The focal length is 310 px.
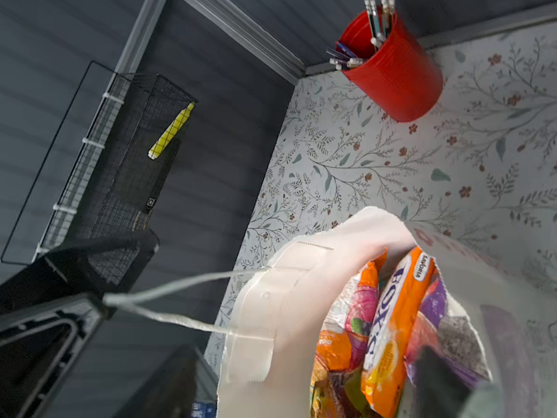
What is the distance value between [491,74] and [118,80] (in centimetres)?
65.4

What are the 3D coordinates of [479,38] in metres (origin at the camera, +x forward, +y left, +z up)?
(0.452, -0.319, 0.254)

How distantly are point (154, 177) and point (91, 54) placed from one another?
266 mm

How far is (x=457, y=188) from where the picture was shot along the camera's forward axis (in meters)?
0.424

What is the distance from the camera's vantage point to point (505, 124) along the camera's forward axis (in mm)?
393

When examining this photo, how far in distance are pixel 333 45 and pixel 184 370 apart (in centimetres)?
75.2

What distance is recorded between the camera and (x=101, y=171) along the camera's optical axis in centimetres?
64.5

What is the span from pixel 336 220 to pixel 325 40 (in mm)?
404

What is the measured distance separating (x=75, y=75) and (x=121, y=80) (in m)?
0.074

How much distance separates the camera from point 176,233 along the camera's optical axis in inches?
30.11

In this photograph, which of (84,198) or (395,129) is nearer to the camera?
(395,129)

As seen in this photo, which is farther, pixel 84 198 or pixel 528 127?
pixel 84 198

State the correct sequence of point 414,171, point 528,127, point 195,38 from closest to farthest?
point 528,127 < point 414,171 < point 195,38

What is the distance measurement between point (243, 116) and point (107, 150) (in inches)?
12.42

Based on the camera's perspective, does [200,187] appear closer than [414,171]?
No

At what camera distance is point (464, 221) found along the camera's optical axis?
15.93 inches

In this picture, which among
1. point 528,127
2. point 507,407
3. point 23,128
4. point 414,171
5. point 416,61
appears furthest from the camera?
point 23,128

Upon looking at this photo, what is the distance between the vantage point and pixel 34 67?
56.9cm

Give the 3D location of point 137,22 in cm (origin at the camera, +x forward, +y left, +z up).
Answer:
(62.4, 27.7, 35.0)

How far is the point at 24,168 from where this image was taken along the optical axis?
589mm

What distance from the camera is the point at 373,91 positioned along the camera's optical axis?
46.3 cm

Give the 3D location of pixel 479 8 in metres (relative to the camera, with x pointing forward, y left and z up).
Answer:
(0.453, -0.323, 0.301)

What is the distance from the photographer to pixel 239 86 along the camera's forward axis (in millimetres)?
786
